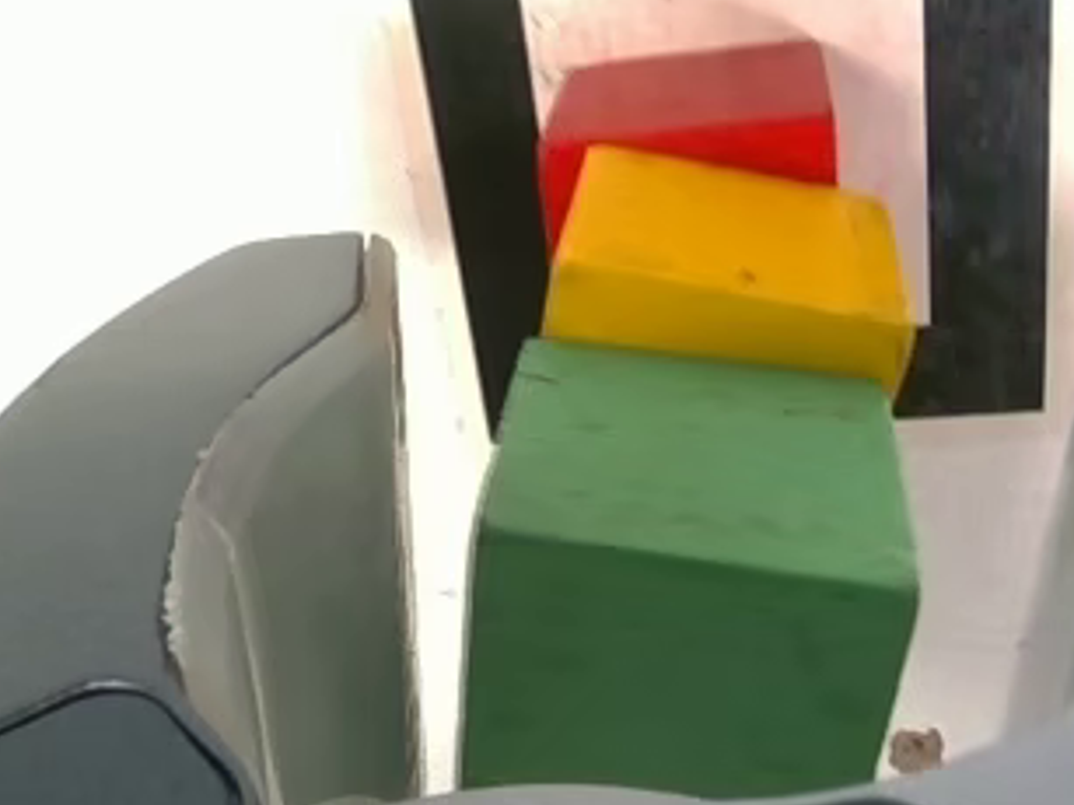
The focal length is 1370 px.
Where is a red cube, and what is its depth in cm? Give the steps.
Position in the image: (746, 106)
Edge pixels: (541, 164), (827, 97)
Size in the image = sqrt((827 - 541)**2 + (164 - 97)**2) = 294 px
Actual size ~ 4.1 cm
Distance = focal length * actual size / size in the image = 1370 * 4.1 / 294 = 19.1 cm
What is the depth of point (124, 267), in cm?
26.2
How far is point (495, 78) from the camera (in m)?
0.228
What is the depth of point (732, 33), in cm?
21.6
